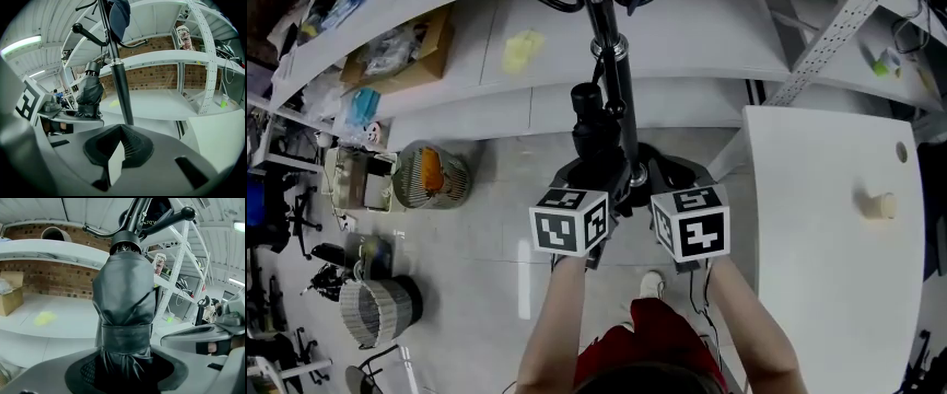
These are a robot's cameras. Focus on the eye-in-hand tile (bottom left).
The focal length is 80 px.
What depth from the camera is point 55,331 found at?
0.325m

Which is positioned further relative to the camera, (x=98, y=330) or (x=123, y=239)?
(x=98, y=330)

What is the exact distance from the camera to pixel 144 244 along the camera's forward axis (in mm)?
870

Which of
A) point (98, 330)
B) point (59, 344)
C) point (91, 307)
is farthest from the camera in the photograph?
point (91, 307)

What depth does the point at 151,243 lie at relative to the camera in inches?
30.99

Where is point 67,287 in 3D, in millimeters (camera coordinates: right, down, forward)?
(-648, -121, 828)

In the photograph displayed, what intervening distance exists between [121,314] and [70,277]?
0.986 metres

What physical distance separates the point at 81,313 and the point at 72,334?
0.249 m

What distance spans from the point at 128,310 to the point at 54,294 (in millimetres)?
1081

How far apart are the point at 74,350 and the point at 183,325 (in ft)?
2.516

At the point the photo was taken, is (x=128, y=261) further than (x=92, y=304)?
No

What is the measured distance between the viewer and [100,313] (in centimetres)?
8.5

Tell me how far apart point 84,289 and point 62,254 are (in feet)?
2.319

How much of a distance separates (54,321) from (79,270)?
2.118 feet

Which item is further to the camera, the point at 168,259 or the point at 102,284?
the point at 168,259

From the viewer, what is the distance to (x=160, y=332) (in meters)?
0.332

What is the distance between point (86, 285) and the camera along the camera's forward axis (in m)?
0.922

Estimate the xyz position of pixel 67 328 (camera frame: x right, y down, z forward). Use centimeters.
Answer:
(-34.3, 18.6, 38.8)

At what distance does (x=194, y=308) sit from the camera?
1119 millimetres

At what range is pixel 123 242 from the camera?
0.097m

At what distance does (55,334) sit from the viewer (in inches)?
12.35

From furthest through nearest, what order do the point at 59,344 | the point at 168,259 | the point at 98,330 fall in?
the point at 168,259, the point at 59,344, the point at 98,330

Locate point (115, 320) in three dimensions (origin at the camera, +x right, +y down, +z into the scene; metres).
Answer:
(-0.007, 0.024, 0.076)
